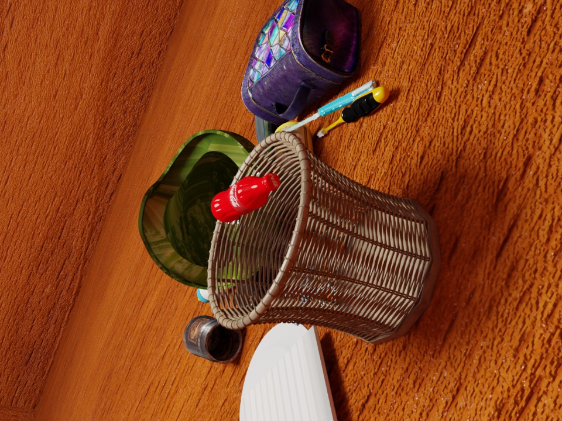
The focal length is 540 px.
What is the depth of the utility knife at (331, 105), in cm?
87.1
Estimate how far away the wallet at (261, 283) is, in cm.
96.7
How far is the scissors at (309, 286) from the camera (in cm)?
81.1
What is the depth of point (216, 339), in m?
0.970
